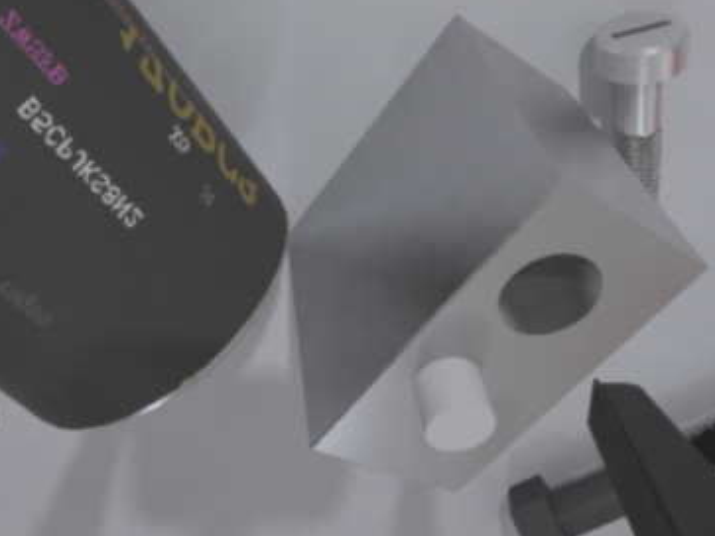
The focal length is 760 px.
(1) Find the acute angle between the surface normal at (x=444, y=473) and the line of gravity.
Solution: 0°
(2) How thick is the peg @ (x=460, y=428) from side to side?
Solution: 1.4 centimeters
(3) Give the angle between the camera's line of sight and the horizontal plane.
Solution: 49°
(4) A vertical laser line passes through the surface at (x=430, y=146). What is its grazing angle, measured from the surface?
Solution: 0°
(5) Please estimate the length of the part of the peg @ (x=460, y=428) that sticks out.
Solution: 1.2 centimeters
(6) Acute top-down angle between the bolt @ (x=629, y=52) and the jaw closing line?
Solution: 78°
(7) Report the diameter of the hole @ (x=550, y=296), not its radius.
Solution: 2.1 centimeters
